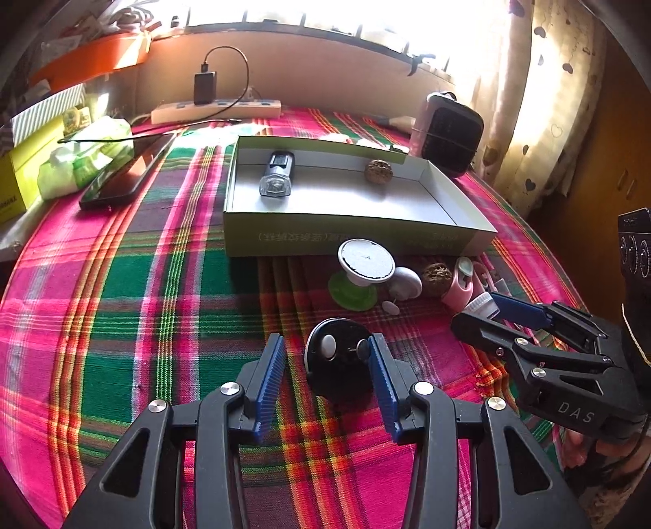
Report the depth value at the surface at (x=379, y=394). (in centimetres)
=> 9
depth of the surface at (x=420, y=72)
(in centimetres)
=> 48
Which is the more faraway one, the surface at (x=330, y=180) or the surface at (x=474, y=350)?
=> surface at (x=330, y=180)
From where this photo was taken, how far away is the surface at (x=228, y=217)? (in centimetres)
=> 13
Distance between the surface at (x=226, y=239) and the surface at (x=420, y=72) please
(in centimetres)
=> 71
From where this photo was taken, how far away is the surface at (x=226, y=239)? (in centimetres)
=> 14
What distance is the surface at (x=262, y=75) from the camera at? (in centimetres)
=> 44
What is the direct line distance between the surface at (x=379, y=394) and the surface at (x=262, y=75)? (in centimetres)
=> 65
